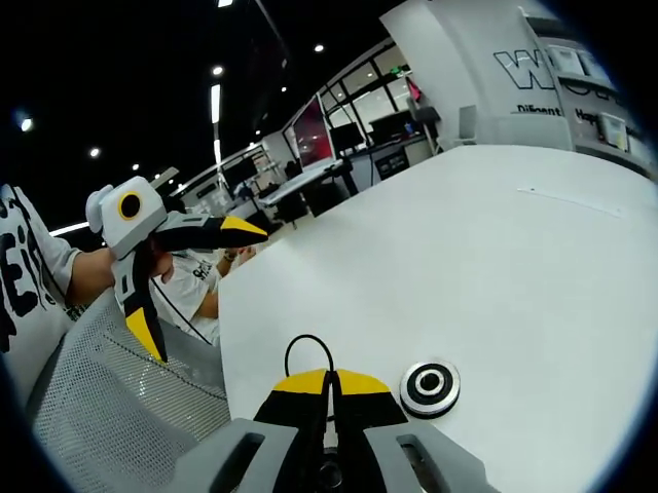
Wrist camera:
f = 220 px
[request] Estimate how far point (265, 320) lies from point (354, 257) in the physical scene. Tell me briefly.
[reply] The distance from point (354, 257) to point (265, 320) is 16 cm.
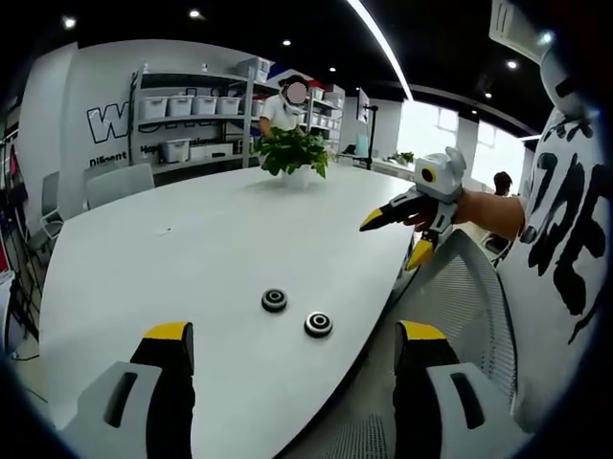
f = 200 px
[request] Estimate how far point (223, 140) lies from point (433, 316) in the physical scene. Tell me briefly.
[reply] The distance from point (433, 316) to point (223, 140) is 317 cm.
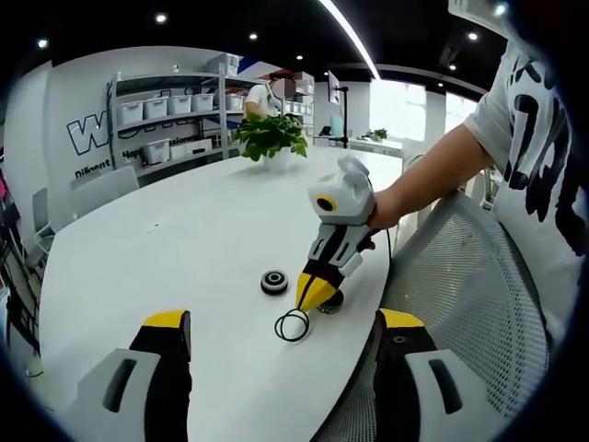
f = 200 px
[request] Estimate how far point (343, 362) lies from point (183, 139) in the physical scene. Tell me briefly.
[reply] The distance from point (183, 139) to point (343, 362) is 309 cm.
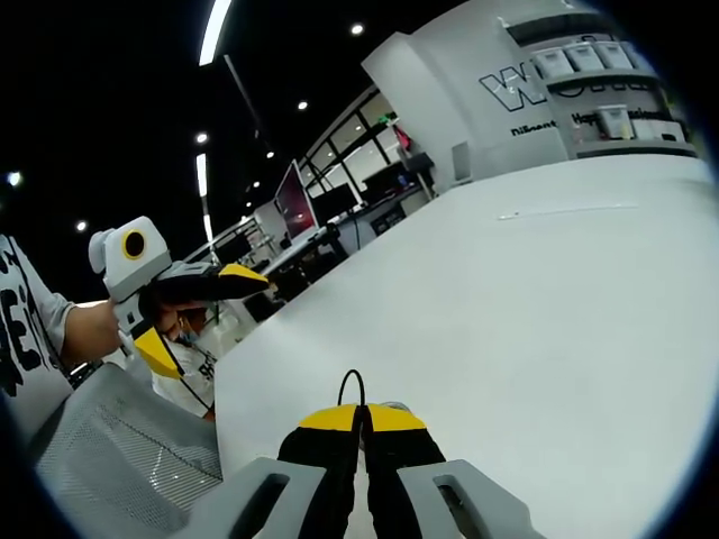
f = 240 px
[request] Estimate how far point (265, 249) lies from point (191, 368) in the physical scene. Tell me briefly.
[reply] The distance from point (191, 368) to point (265, 249) is 421 cm.
